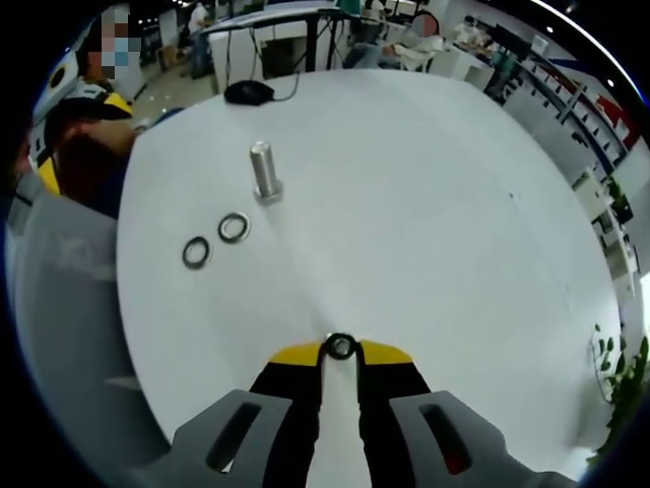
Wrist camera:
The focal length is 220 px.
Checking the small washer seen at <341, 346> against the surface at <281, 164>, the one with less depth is the small washer seen at <341, 346>.
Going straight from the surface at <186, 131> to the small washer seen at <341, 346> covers 16.1 inches.
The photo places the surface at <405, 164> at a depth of 10.6 inches.
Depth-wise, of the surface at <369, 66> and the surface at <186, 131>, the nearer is the surface at <186, 131>.
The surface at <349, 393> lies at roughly 6.0 inches from the camera.
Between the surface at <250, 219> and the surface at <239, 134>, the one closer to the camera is the surface at <250, 219>.
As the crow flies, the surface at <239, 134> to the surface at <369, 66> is 73.4 inches.
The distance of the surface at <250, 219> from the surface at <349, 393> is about 7.6 inches.
